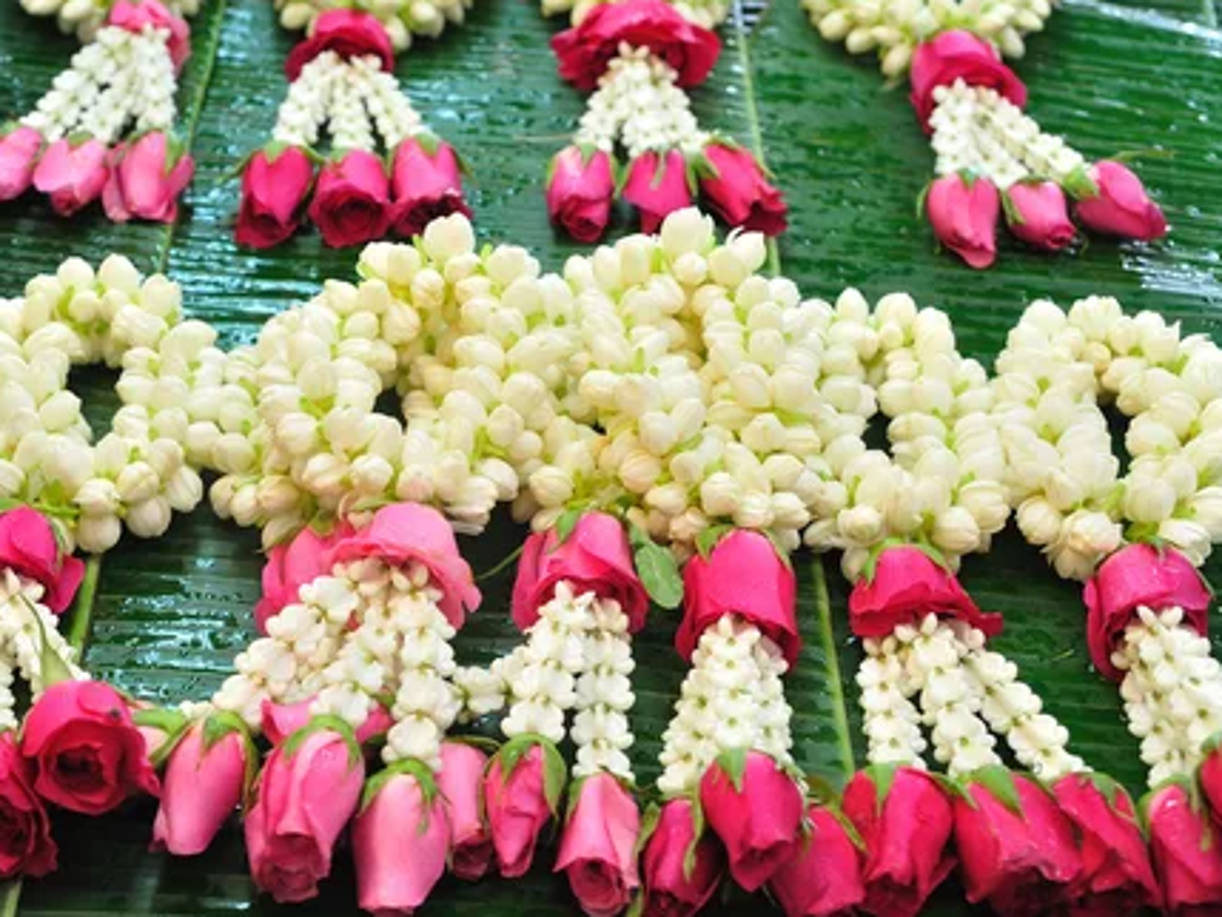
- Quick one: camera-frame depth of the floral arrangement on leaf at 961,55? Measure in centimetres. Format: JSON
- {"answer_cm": 87.8}
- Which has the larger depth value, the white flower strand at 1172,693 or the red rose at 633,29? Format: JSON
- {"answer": "red rose"}
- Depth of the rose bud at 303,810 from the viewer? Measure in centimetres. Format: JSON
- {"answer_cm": 64.8}
